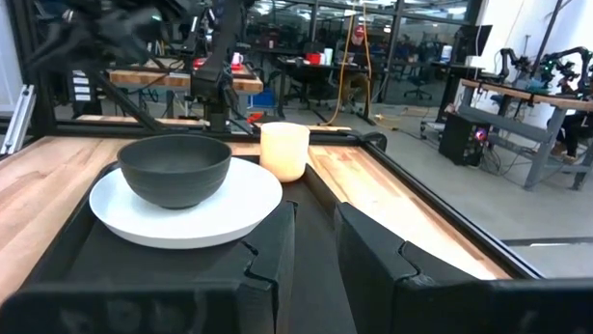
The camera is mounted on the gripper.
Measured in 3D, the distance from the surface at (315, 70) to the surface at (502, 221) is 240 centimeters.
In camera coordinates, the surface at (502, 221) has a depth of 206 centimeters.
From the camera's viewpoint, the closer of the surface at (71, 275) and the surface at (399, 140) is the surface at (71, 275).
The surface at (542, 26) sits 331 centimeters from the camera.
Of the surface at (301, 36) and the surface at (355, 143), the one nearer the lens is the surface at (355, 143).
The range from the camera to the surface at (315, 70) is 360 centimeters.
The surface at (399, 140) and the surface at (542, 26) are 186 centimeters apart.
